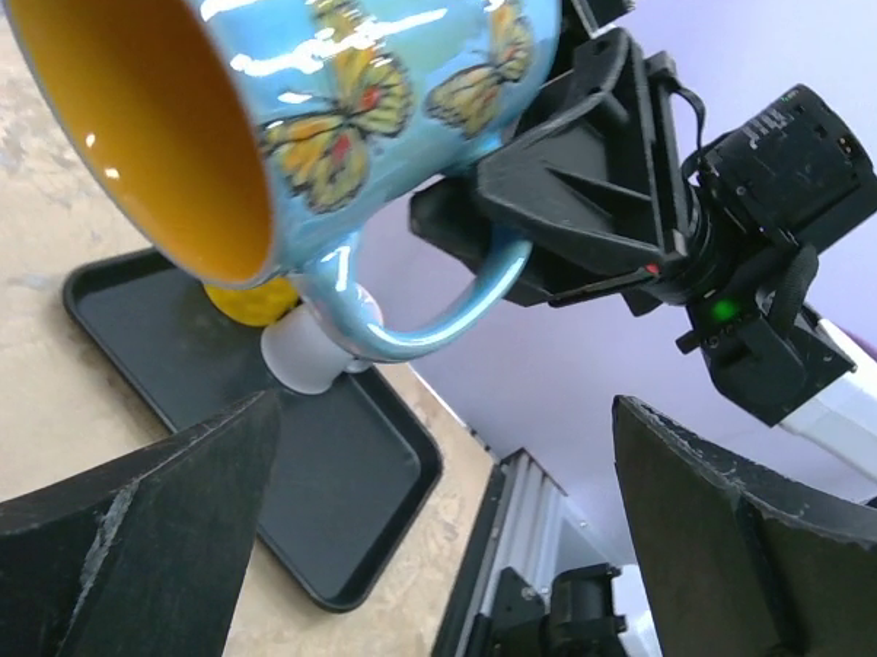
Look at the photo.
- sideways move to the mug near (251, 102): Left: 2.8 cm.
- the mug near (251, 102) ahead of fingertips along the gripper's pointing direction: 0.6 cm.
